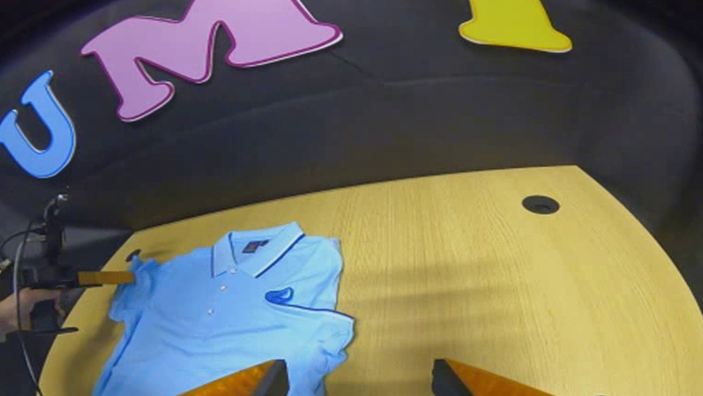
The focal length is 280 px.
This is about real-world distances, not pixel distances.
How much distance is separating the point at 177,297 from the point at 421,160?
506 millimetres

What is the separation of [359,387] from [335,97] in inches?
17.11

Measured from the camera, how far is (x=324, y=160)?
503mm

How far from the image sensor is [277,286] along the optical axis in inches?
13.75

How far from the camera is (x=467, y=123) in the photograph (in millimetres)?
446

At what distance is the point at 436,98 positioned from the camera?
0.413 meters

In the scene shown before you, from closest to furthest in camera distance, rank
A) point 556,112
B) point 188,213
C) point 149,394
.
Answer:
1. point 149,394
2. point 556,112
3. point 188,213

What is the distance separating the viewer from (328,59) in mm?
364

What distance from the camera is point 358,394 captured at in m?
0.197

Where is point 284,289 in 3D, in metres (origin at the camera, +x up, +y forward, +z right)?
(-0.131, 0.339, -0.088)

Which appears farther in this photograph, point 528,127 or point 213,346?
point 528,127

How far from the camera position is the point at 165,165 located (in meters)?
0.469

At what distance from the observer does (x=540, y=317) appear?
0.223 metres

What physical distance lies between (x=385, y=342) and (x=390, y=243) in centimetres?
16.6

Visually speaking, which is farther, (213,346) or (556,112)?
(556,112)

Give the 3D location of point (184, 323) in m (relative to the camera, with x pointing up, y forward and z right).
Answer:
(-0.191, 0.319, -0.253)

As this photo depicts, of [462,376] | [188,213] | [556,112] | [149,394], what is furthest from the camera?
[188,213]

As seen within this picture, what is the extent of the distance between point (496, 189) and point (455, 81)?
22.6cm

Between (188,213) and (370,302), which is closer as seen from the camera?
(370,302)

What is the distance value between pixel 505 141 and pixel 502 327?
0.395 metres

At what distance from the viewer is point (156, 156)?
0.450m

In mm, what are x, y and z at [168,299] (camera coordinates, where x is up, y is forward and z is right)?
(-172, 373, -318)

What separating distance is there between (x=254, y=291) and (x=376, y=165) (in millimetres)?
319
